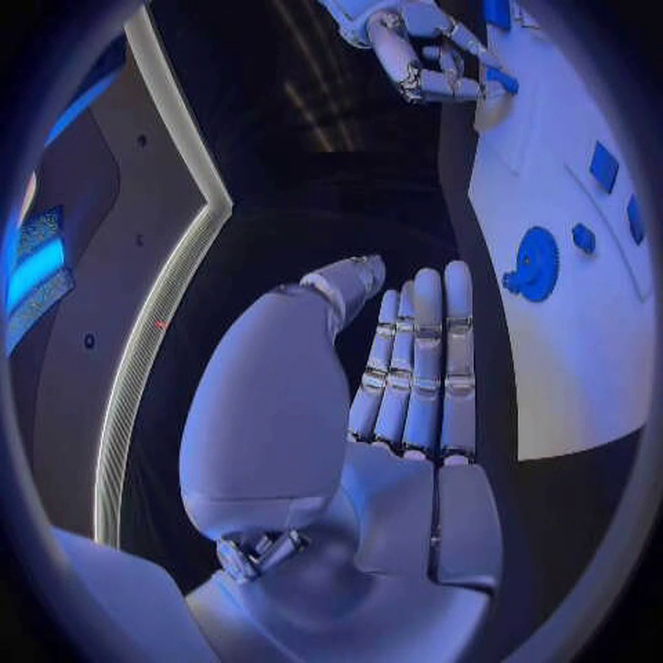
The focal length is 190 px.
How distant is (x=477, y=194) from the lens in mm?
261
